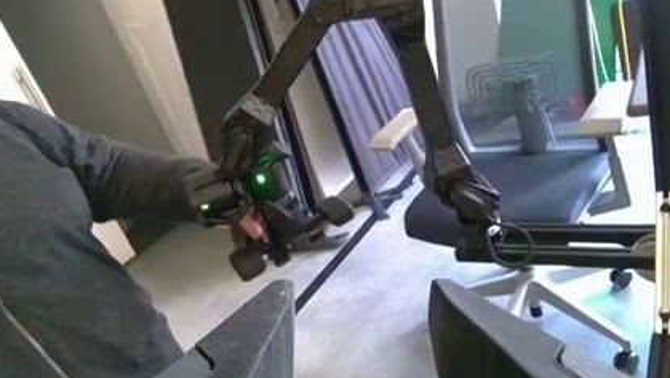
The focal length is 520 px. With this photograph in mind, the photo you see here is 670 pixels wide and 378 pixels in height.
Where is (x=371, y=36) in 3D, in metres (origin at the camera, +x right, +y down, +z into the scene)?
(0.214, -0.896, 3.094)

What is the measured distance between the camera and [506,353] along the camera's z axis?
7.2 centimetres

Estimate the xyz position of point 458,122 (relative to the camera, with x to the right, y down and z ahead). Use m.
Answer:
(0.425, -0.228, 1.820)

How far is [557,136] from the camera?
1670 mm

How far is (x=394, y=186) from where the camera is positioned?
305.7 centimetres

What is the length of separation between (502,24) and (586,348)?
1.029 meters

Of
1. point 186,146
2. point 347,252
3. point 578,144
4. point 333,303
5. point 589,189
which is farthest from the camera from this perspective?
point 186,146

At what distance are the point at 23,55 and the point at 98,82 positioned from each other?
445 millimetres

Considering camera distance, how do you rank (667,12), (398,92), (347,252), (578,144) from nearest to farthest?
(667,12) → (578,144) → (347,252) → (398,92)

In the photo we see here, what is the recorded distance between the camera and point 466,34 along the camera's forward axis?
1.676 meters

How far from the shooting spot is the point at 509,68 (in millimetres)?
1656

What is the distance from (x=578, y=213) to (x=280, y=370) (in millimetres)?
1411

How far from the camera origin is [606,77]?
144.7 centimetres

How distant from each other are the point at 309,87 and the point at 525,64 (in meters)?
1.535

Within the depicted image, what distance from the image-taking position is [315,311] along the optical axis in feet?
7.671

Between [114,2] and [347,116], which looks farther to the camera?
[114,2]

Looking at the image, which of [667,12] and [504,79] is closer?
[667,12]

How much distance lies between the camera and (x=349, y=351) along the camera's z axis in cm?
199.9

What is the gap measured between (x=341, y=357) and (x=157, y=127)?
229.0cm

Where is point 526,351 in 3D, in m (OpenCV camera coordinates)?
(0.027, 0.023, 0.072)

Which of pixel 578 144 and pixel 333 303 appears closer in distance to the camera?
pixel 578 144

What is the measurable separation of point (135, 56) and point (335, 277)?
199.6 centimetres

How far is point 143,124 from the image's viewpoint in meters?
3.487
